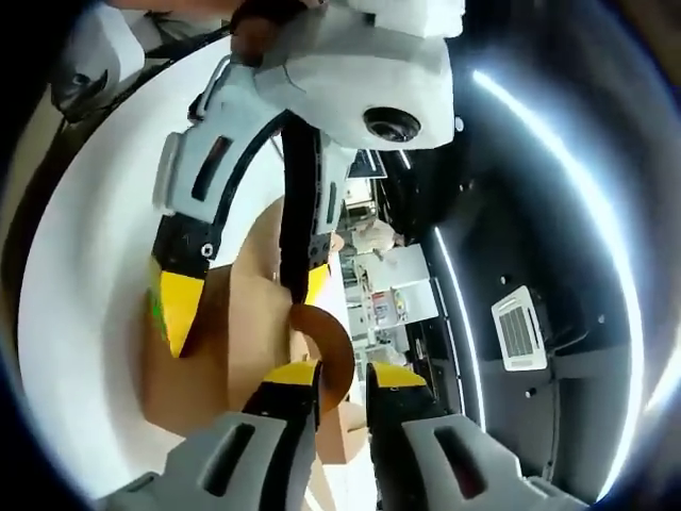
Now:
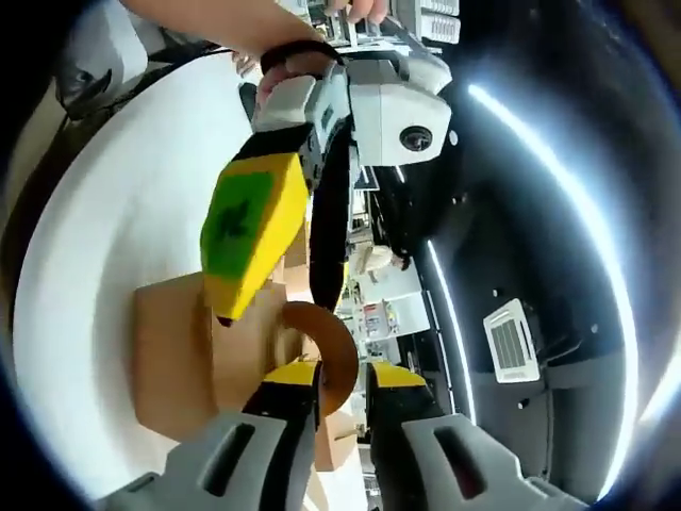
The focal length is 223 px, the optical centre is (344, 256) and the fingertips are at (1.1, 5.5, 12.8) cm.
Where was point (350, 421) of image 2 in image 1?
[362, 412]
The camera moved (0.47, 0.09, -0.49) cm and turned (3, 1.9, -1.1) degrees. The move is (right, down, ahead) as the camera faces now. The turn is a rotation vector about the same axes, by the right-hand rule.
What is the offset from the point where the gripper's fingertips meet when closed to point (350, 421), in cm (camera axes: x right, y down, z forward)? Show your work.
In image 1: (362, 412)
Lens distortion: too large to triangulate
Depth ≈ 26.3 cm
Right of the camera ≈ 0.8 cm
Down from the camera ≈ 24.3 cm
From the fingertips = (right, down, depth) − fingertips = (0.8, 24.3, 26.3) − (1.1, 5.5, 12.8) = (-0.3, 18.8, 13.5) cm
Between the fingers? no
